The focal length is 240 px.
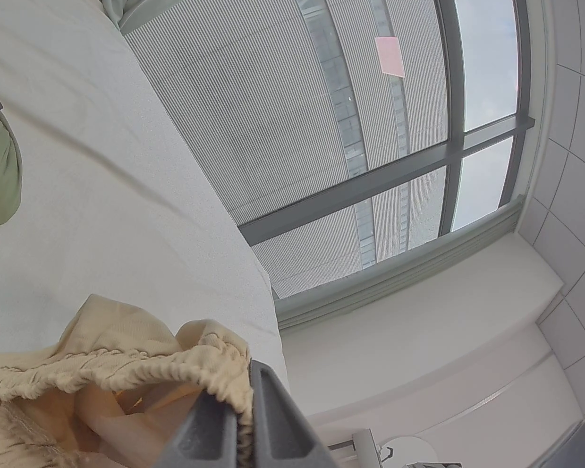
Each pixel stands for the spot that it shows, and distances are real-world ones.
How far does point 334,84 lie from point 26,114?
50.86 inches

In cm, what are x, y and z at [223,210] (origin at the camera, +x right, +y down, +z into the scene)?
(-35.3, -12.2, 122.6)

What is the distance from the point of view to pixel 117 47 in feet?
1.90

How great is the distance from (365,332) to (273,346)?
1.22 metres

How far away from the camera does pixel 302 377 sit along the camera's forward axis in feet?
6.37

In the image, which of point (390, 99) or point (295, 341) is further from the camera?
point (295, 341)

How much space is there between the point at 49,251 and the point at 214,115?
3.542ft

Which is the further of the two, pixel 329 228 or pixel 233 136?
pixel 329 228

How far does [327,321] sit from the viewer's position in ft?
7.21

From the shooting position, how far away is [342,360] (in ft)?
6.47

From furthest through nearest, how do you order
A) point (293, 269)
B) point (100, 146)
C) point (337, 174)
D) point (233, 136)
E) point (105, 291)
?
1. point (293, 269)
2. point (337, 174)
3. point (233, 136)
4. point (100, 146)
5. point (105, 291)

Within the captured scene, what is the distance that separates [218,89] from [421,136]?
131.8 cm

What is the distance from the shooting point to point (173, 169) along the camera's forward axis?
734 millimetres

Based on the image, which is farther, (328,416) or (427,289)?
(427,289)

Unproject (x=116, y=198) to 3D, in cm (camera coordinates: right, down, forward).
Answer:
(-33.5, -7.2, 39.0)

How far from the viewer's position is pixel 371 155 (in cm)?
153.2

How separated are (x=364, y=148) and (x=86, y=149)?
4.801 feet

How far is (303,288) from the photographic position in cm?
198.0

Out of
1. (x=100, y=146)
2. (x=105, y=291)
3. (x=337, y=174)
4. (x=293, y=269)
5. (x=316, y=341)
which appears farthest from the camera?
(x=316, y=341)

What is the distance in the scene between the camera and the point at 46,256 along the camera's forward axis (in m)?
0.20

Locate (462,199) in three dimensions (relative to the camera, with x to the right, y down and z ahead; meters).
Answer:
(1.477, -0.294, 1.943)

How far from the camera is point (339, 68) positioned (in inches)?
44.17

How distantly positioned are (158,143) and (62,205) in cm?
51.1
